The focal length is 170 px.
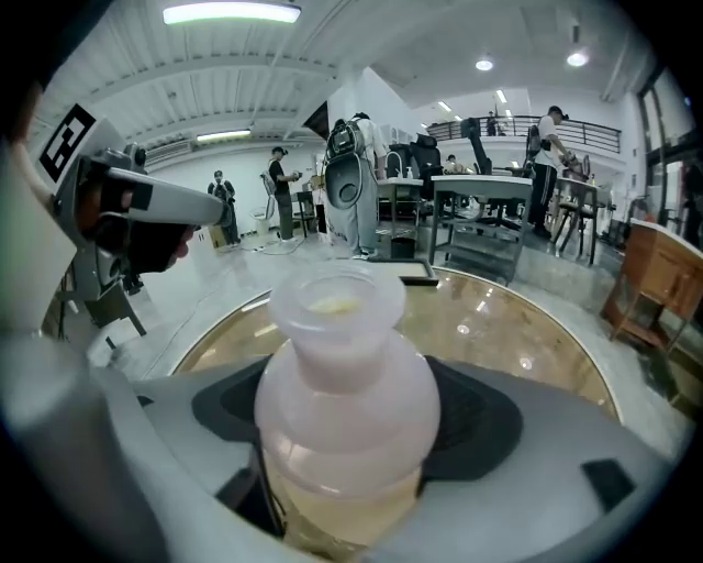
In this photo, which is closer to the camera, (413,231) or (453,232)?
(453,232)

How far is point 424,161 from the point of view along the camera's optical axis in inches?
65.46

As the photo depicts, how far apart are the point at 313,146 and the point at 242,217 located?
318.2cm

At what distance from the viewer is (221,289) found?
1.373 metres

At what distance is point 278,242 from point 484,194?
3.039 m

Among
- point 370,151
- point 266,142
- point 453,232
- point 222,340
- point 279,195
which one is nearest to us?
point 222,340

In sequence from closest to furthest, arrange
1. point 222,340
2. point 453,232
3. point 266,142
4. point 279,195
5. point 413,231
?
1. point 222,340
2. point 453,232
3. point 413,231
4. point 279,195
5. point 266,142

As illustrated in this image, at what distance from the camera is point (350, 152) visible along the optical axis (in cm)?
114.1

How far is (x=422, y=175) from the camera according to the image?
1568mm

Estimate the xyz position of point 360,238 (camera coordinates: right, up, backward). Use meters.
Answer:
(0.087, 0.427, -1.643)

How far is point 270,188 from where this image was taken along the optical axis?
2.481 m

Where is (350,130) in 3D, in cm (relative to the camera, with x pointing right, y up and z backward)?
(-1.0, 119.2, -105.2)

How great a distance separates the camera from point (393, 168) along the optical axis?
5.382 ft

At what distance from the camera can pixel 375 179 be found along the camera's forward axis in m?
1.345

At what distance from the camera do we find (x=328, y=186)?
1322mm

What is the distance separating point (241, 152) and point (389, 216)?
15.298ft

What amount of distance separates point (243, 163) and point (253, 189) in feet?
2.702

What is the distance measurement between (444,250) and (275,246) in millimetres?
2469

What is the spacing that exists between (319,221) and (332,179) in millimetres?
1154

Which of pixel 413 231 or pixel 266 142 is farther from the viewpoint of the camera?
pixel 266 142

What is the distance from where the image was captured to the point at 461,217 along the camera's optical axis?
1649 millimetres

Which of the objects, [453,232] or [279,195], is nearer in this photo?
[453,232]

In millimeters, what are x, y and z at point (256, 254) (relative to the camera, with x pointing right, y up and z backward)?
(-1448, 389, -2292)
